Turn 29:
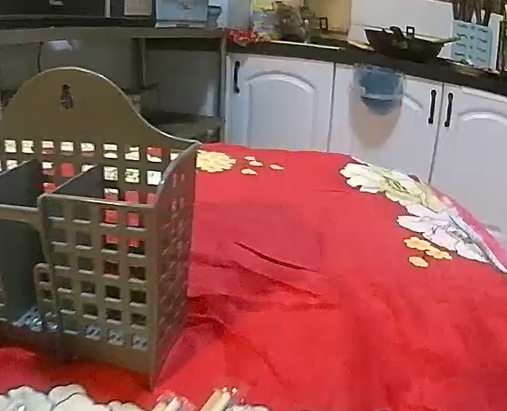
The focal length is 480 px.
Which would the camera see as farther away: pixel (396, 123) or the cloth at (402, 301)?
pixel (396, 123)

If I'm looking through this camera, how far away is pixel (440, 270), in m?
0.401

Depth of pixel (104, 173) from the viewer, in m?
0.286

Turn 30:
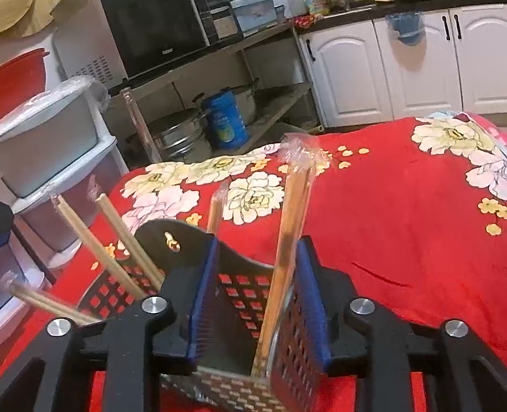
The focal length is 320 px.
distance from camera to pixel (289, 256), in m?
0.174

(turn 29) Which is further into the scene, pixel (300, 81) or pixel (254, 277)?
pixel (300, 81)

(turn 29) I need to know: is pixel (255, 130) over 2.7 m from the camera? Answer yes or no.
No.

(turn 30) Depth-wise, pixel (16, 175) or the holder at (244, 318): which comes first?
holder at (244, 318)

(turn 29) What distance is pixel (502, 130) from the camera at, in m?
1.593

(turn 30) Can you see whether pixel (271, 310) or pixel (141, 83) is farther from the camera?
pixel (141, 83)

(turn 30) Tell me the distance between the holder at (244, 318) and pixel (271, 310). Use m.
0.065

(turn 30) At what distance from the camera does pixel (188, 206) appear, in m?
0.518

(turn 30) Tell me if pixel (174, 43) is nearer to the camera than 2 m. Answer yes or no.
Yes.

